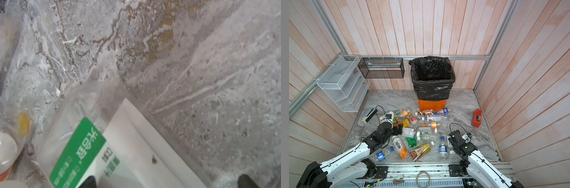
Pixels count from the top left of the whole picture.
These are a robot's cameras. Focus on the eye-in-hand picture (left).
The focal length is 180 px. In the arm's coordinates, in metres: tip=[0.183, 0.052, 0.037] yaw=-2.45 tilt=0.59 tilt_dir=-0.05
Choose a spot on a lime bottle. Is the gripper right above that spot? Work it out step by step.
Lime bottle: pixel (126, 155)
Going straight down, the gripper lands at: (164, 185)
Error right in the picture ≈ -0.013 m
Error up in the picture ≈ 0.019 m
Picture right, in the arm's axes = (cos(yaw), sin(yaw)) = (cos(-2.45), sin(-2.45)) = (-0.770, -0.638)
Picture up, in the arm's axes = (-sin(yaw), cos(yaw)) = (0.638, -0.770)
Move = error right × picture right + error up × picture up = -0.013 × (-0.770, -0.638) + 0.019 × (0.638, -0.770) = (0.022, -0.006) m
Target = tip + move = (0.183, 0.052) + (0.022, -0.006) = (0.205, 0.046) m
Distance to move = √(0.022² + (-0.006)²) = 0.023 m
Lined up (within 0.02 m)? 0.023 ≥ 0.02, so no
